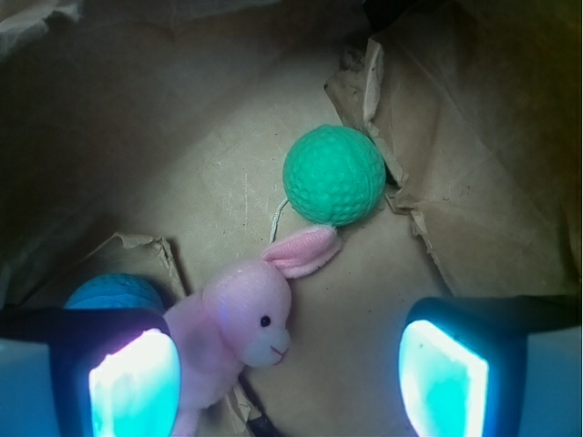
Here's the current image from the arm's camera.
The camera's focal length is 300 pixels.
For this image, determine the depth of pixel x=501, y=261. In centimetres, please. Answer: 13 cm
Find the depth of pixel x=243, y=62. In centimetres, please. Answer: 14 cm
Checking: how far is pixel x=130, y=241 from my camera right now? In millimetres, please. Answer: 128 mm
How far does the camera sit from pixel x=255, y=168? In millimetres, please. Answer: 144 mm
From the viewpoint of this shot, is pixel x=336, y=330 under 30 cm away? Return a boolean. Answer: True
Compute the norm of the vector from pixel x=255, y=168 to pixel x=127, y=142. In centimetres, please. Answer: 6 cm
